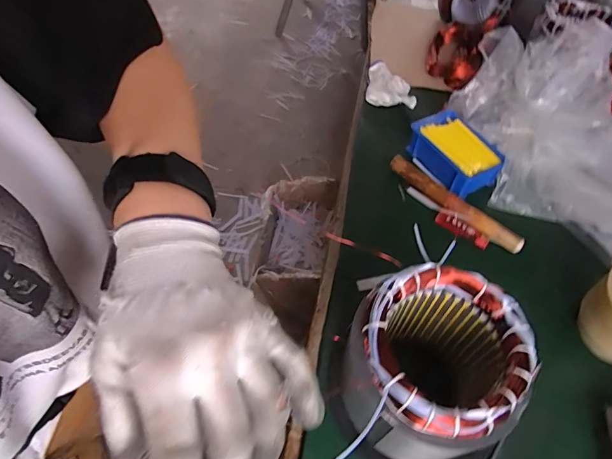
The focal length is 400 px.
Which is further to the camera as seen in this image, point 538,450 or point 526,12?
point 526,12

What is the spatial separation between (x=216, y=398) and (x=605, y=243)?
660 millimetres

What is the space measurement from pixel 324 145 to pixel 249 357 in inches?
67.01

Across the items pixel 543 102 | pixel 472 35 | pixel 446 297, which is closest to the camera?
pixel 446 297

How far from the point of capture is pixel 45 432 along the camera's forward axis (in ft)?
1.106

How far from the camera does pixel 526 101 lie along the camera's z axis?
617mm

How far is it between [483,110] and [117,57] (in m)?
0.654

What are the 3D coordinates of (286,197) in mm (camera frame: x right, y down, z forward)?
(-65, -114, 1411)

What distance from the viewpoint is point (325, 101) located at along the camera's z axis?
2.081m

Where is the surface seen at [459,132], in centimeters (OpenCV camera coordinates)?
(26.5, -16.7, 67.0)

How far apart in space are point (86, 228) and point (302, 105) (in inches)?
75.85

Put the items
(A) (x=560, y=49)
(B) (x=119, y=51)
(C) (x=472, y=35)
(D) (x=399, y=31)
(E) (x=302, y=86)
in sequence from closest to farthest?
1. (B) (x=119, y=51)
2. (A) (x=560, y=49)
3. (C) (x=472, y=35)
4. (D) (x=399, y=31)
5. (E) (x=302, y=86)

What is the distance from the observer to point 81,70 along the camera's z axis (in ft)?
0.815

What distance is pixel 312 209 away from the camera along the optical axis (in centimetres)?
140.3

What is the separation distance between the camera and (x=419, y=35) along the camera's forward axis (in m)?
1.000

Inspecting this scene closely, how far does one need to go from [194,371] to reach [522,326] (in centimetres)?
27.6

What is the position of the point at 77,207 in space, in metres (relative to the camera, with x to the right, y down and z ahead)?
(-0.144, -0.014, 0.262)

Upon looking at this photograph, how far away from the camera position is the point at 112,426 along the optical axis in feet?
0.623

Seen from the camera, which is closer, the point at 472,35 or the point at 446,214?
the point at 446,214

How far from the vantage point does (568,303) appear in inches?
22.97

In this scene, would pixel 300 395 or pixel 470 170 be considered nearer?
pixel 300 395

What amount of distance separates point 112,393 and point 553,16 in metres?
0.920

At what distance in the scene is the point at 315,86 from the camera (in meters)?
2.183
